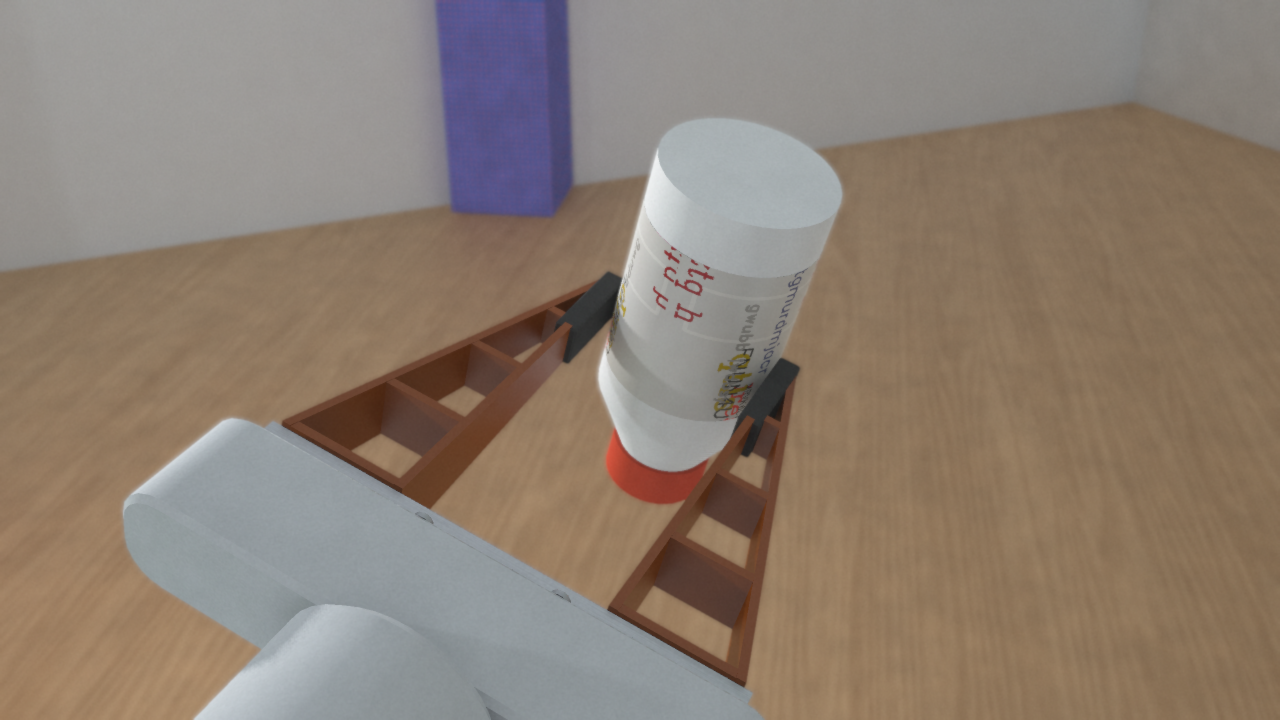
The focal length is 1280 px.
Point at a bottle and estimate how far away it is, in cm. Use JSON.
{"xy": [708, 295], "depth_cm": 31.7}
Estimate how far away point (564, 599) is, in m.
0.26
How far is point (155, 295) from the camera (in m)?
2.50
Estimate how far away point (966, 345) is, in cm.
227.5
